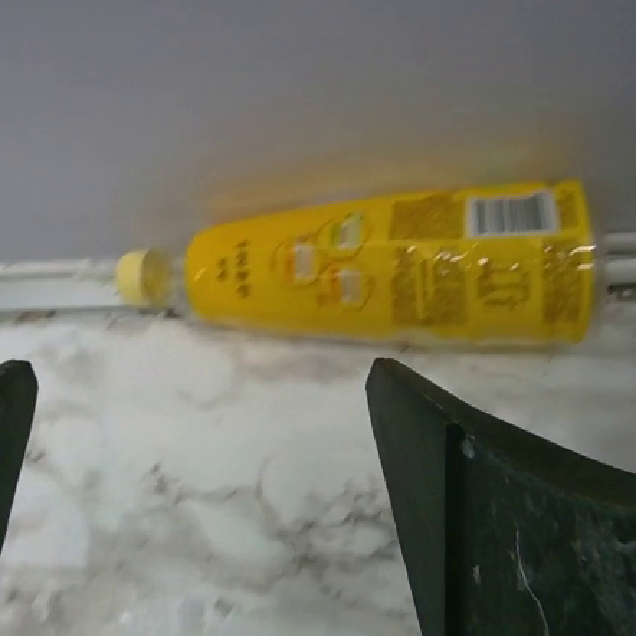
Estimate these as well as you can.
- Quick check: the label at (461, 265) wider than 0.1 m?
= no
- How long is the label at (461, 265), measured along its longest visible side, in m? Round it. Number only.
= 0.17
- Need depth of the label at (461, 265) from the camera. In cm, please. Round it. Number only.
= 24
